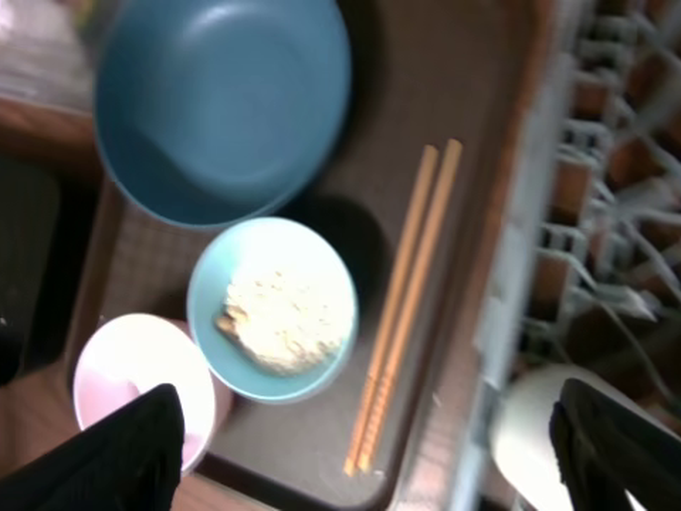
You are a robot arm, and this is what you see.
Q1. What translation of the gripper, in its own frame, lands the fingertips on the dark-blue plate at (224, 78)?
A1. Left by 11.0 cm / up by 4.6 cm / forward by 31.7 cm

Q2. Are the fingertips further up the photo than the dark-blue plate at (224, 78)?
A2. Nope

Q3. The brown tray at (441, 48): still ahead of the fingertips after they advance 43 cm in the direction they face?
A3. Nope

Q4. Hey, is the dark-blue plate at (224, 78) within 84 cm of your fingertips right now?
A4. Yep

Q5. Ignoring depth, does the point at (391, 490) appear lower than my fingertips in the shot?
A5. Yep

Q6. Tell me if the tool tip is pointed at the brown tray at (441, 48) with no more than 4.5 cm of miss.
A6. Nope

